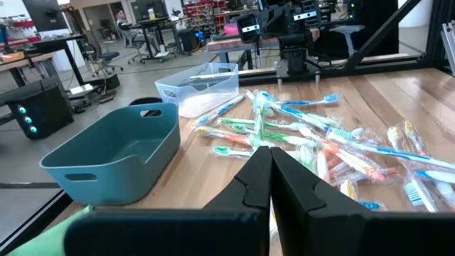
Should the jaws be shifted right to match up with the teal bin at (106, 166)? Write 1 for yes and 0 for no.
0
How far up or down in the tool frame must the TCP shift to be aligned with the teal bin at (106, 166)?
4.1 inches down
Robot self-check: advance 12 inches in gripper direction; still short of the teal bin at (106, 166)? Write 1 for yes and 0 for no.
0
